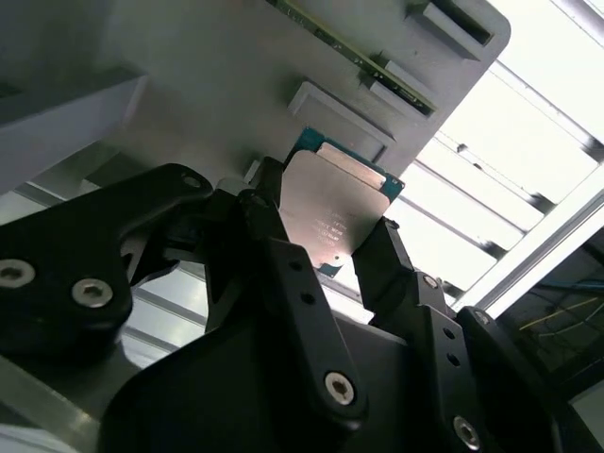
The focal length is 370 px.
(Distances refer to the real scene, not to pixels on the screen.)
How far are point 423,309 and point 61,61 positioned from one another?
0.666 ft

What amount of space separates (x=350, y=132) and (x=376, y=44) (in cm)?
4.3

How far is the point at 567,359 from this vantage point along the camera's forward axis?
4.662ft

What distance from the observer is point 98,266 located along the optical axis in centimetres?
6.7

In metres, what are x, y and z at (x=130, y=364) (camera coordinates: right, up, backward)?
(-0.029, -0.024, -0.063)

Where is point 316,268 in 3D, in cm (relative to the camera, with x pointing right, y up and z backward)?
(0.7, -1.8, -15.7)

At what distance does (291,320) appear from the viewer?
0.230ft

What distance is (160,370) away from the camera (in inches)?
2.39

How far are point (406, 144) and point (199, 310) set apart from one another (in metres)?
0.181

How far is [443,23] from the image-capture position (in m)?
0.153

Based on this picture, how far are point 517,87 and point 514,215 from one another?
0.258 ft

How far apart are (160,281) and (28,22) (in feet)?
0.532

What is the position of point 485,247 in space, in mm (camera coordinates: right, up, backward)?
(121, -15, -244)

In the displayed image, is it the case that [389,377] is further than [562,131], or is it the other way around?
[562,131]

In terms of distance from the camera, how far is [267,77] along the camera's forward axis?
0.187 m

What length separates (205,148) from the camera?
0.205 m

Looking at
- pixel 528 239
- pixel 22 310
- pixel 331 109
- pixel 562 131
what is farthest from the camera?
pixel 528 239

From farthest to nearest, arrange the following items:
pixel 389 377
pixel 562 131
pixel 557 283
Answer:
pixel 557 283
pixel 562 131
pixel 389 377

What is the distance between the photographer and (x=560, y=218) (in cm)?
23.0

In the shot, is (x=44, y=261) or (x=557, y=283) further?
(x=557, y=283)

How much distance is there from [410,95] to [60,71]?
0.173m

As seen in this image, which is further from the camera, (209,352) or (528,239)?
(528,239)

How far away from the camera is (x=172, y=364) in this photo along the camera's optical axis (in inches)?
2.46
